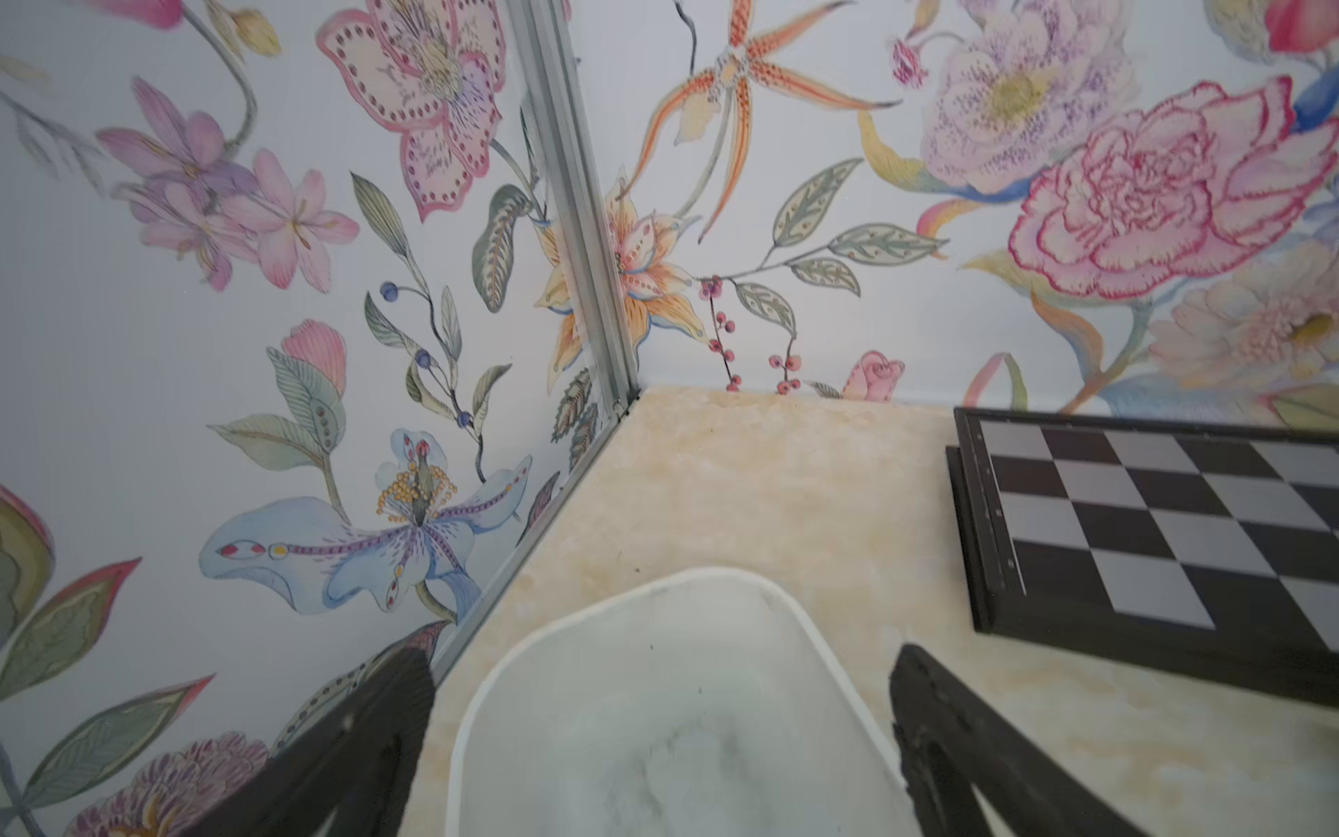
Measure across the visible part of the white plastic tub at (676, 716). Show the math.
Physical span: about 16.7 cm
Edge pixels: (471, 702), (862, 702)
Span in pixels = 862 - 471 = 391 px
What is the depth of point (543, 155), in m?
0.427
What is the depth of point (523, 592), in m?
0.331
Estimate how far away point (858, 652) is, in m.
0.263
